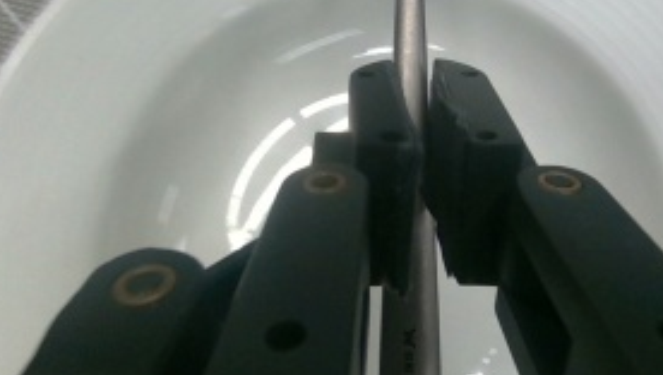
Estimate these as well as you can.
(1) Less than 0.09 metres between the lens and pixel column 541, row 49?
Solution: no
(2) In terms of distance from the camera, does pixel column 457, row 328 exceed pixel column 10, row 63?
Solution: yes
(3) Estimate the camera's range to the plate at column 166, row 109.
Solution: 0.142 metres
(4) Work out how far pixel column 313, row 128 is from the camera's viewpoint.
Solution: 0.158 metres
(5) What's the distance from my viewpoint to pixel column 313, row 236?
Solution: 0.070 metres
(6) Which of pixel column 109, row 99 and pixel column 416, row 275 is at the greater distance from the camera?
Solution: pixel column 109, row 99
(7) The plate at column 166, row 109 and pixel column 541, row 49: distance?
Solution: 0.108 metres
